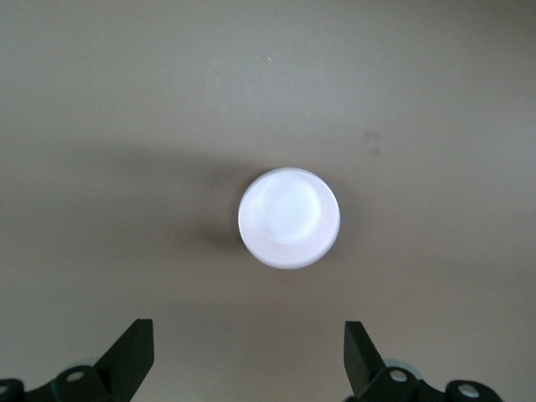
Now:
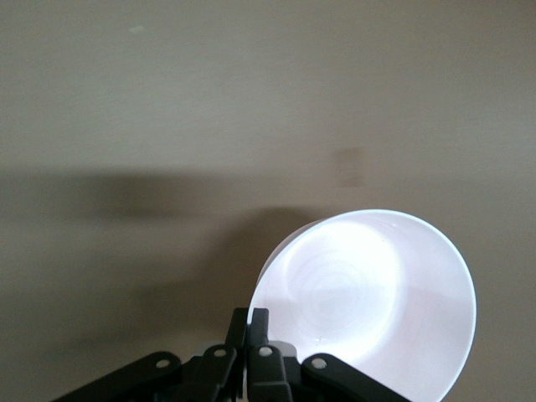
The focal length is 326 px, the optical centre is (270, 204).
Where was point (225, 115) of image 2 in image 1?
[303, 97]
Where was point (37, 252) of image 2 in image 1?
[206, 152]
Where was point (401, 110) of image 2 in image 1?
[406, 104]
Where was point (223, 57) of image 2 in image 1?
[306, 67]
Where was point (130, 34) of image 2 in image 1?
[264, 54]
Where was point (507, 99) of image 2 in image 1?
[485, 105]
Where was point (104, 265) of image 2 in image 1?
[233, 164]
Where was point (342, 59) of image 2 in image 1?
[372, 72]
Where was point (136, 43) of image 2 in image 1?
[266, 58]
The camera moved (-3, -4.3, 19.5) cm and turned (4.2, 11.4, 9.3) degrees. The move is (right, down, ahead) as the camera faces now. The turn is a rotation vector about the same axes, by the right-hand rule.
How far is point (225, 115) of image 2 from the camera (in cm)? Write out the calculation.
Same point in image 1: (303, 97)
Lens distortion: small
With the camera's turn undone = (303, 97) rotated by (-4.2, -11.4, -9.3) degrees = (223, 124)
Shift in y = 124 − 115 = 9 px, too small to triangulate
Estimated depth ≈ 20.1 cm
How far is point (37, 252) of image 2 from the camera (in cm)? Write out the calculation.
Same point in image 1: (206, 152)
Lens distortion: small
With the camera's turn undone = (206, 152) rotated by (-4.2, -11.4, -9.3) degrees = (130, 191)
Shift in x = 130 − 37 = 93 px
Pixels from centre = 130 − 270 = -140 px
Depth = (focal length × move right − pixels from centre × move ahead) ÷ shift = (326 × (-3) − (-140) × 19.5) ÷ 93 = (-978 − (-2730)) ÷ 93 = 1752 ÷ 93 = 18.8 cm
